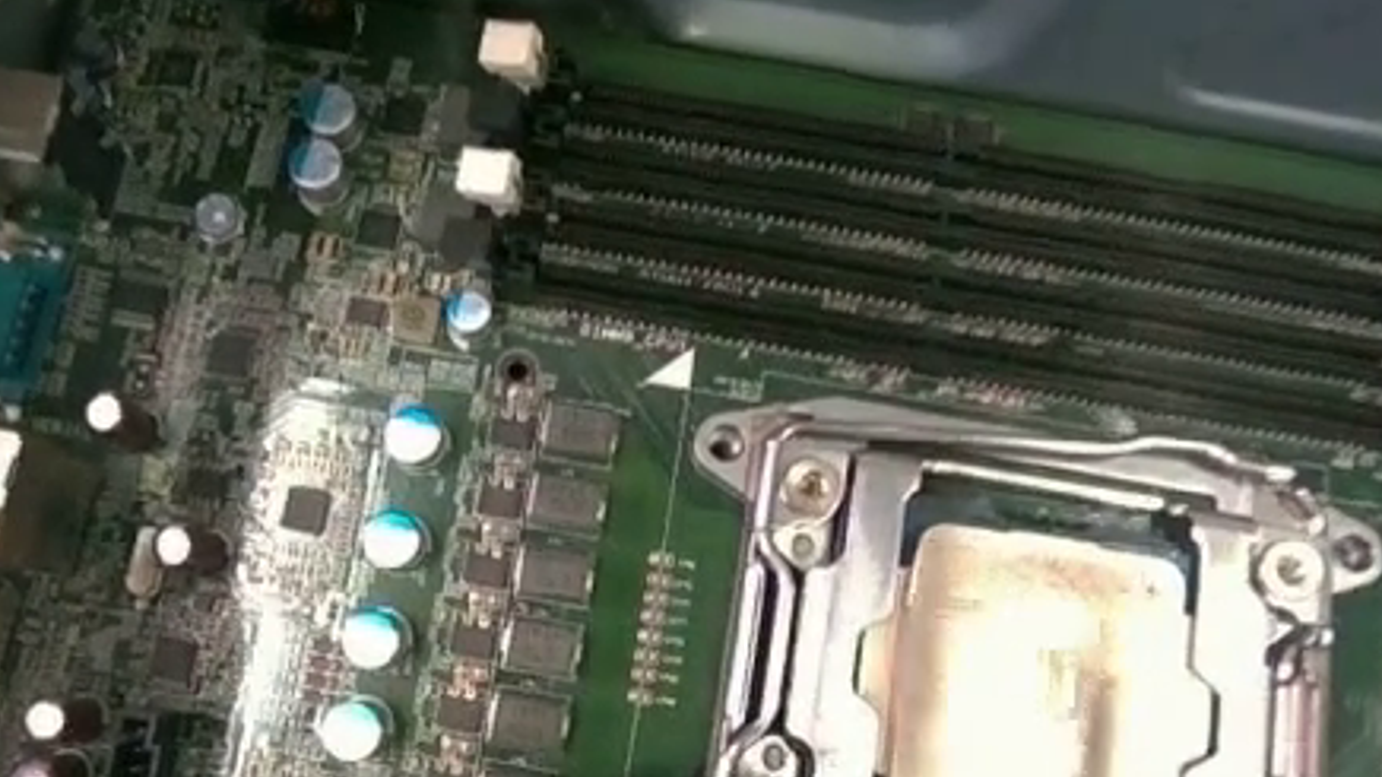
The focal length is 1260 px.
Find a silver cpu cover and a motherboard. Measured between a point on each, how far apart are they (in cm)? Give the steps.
Silver cpu cover: at (1031, 658), depth ≈ 17.3 cm
Motherboard: at (385, 404), depth ≈ 18.8 cm
Offset across the image ≈ 9.8 cm
Depth offset = 18.8 - 17.3 = 1.5 cm
Straight-line distance = √(offset across the image² + depth offset²) = √(9.8² + 1.5²) = 9.9 cm
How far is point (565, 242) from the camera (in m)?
0.191
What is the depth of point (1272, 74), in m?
0.184
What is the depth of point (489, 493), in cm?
18.4
